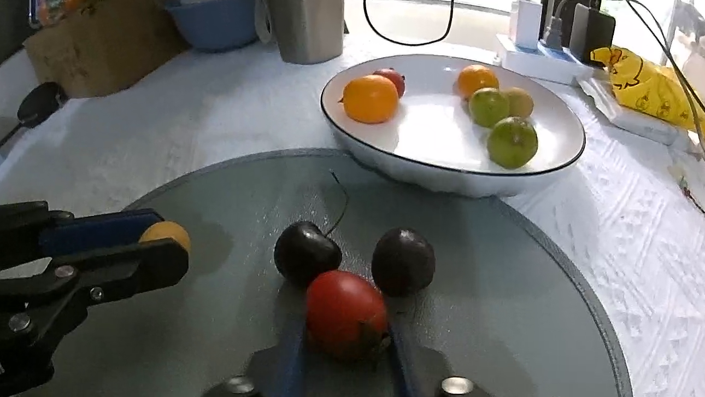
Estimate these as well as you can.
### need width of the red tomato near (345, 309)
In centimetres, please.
approximately 2.7 centimetres

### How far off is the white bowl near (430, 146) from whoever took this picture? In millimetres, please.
approximately 202 millimetres

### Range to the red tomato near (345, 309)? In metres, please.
approximately 0.107 metres

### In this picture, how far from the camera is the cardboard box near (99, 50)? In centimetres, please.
approximately 27.9 centimetres

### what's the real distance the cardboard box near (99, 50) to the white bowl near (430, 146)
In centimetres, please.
approximately 39.4 centimetres

